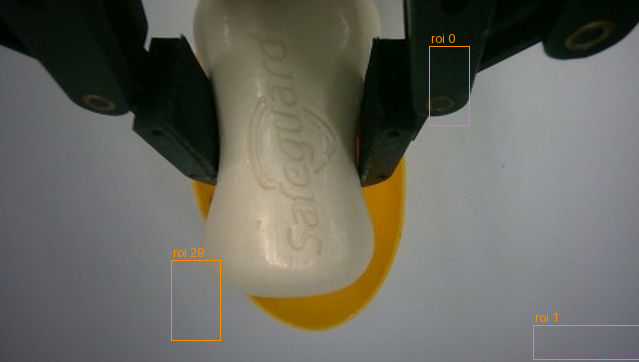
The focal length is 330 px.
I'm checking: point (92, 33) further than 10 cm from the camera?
no
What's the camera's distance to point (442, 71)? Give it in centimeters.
6.0 cm
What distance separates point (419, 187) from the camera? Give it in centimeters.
16.8 cm
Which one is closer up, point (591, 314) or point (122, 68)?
point (122, 68)
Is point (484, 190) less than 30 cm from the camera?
yes
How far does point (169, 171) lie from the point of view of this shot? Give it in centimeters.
17.3 cm
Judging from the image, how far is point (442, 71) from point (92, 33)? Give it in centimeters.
5.9 cm
